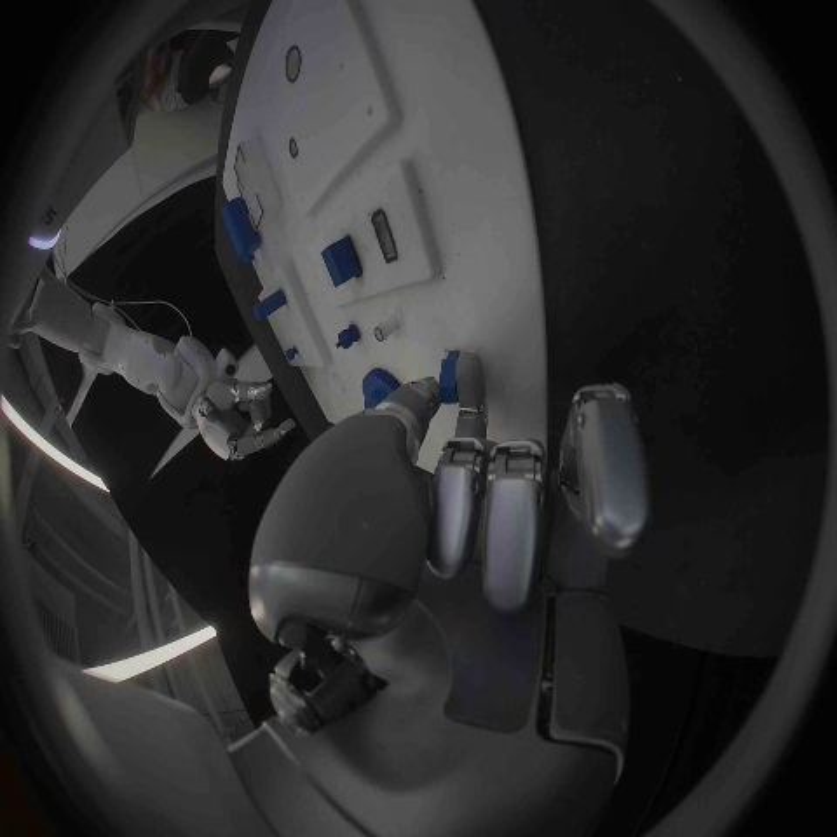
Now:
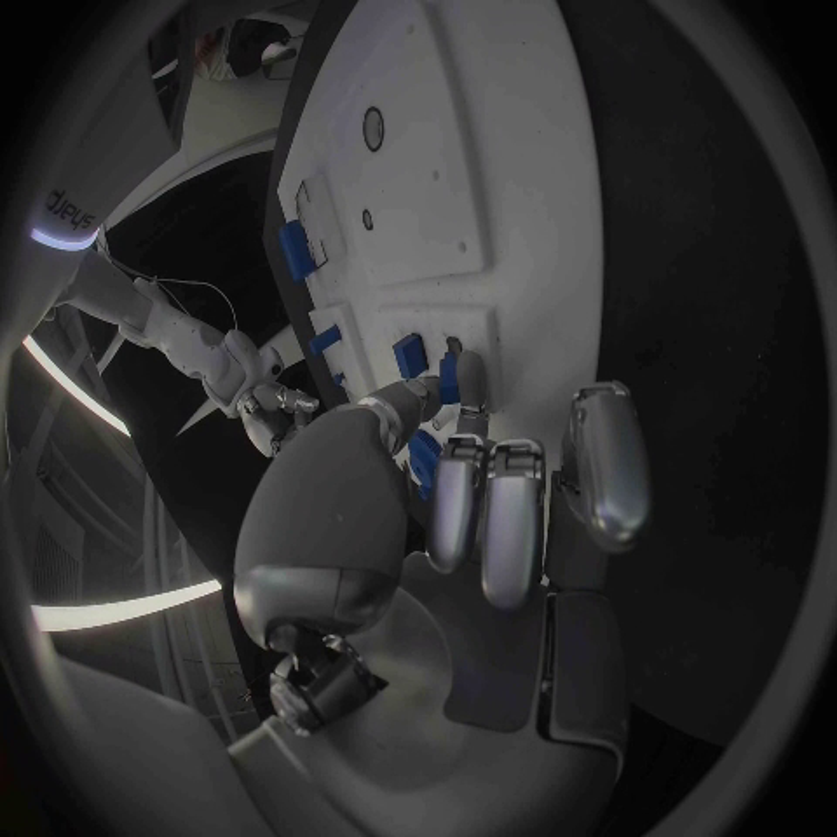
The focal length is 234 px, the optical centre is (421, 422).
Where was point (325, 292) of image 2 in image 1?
[269, 262]
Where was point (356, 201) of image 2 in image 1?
[282, 135]
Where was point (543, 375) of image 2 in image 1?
[473, 202]
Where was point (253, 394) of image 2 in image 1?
[207, 396]
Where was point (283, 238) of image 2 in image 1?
[226, 217]
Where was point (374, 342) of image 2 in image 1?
[314, 287]
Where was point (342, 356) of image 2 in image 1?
[290, 324]
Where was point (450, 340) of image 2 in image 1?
[374, 215]
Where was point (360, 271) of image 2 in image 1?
[294, 214]
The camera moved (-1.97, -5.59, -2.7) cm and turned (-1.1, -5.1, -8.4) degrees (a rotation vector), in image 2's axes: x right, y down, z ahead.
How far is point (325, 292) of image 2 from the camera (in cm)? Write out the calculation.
Same point in image 1: (269, 262)
Lens distortion: too large to triangulate
Depth by eye ≈ 27.9 cm
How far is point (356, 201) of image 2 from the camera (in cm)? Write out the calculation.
Same point in image 1: (282, 135)
Lens distortion: too large to triangulate
Depth by eye ≈ 13.6 cm
